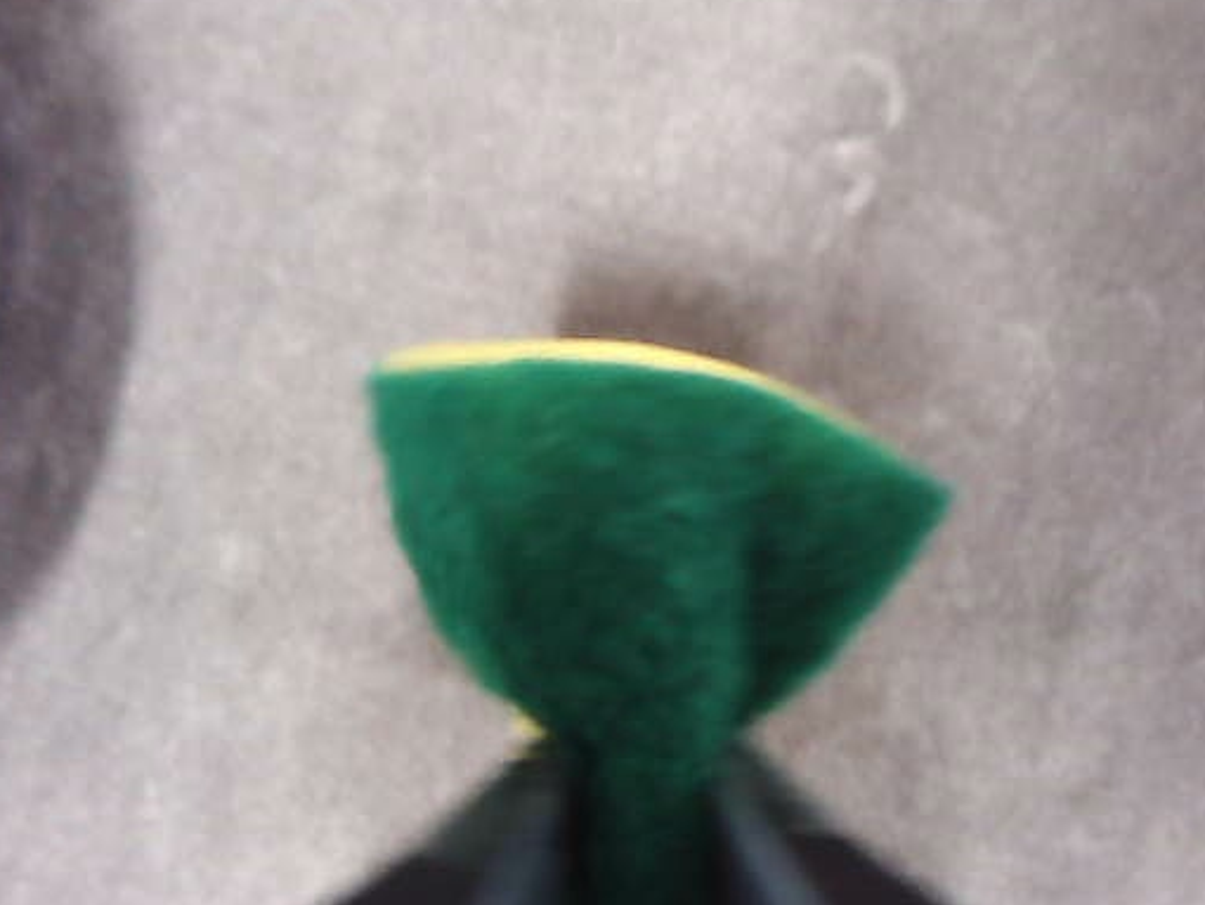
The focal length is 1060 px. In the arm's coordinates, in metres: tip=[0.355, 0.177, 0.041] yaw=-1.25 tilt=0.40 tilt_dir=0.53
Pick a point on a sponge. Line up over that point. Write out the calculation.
Sponge: at (641, 551)
Going straight down, the gripper lands at: (650, 718)
Gap right in the picture: about 0.001 m
Gap up in the picture: about 0.025 m
Picture right, in the arm's axes = (cos(yaw), sin(yaw)) = (cos(-1.25), sin(-1.25)) = (0.315, -0.949)
Picture up, in the arm's axes = (-sin(yaw), cos(yaw)) = (0.949, 0.315)
Move = gap right * picture right + gap up * picture up = 0.001 * (0.315, -0.949) + 0.025 * (0.949, 0.315) = (0.024, 0.007) m
Target = tip + move = (0.355, 0.177) + (0.024, 0.007) = (0.379, 0.184) m
Distance to move = sqrt(0.024^2 + 0.007^2) = 0.025 m
Lined up to begin with (within 0.02 m)? 0.025 >= 0.02, so no
